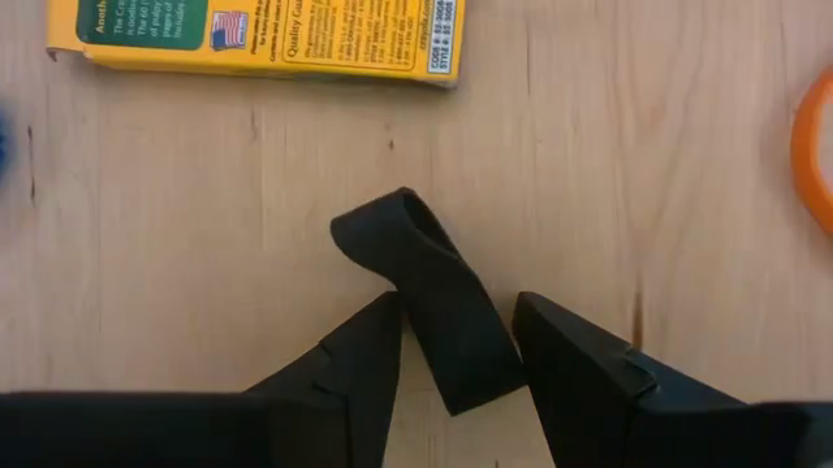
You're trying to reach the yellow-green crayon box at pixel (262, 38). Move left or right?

For the yellow-green crayon box at pixel (262, 38), it's left.

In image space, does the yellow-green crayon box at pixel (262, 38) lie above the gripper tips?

Yes.

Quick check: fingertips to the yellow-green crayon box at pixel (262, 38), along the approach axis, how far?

The yellow-green crayon box at pixel (262, 38): 0.014 metres.

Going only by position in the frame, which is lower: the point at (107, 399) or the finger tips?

The point at (107, 399) is lower in the frame.

